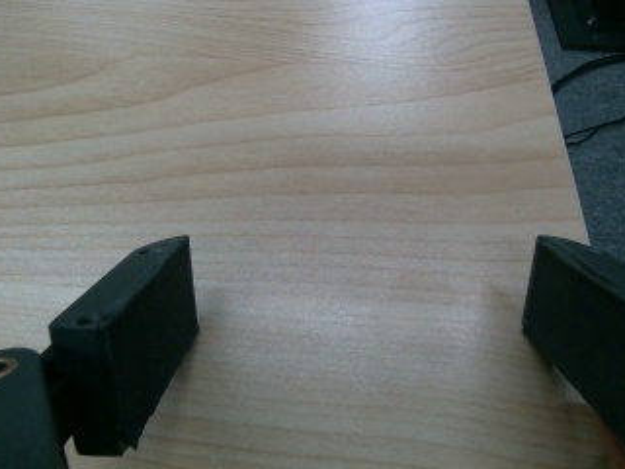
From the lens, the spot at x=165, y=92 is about 14.2 centimetres away.
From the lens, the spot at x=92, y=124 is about 13.6 centimetres away.
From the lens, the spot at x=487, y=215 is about 11.7 centimetres away.
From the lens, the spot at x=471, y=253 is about 11.2 centimetres away.
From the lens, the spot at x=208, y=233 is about 11.6 centimetres away.
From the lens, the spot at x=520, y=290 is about 10.6 centimetres away.
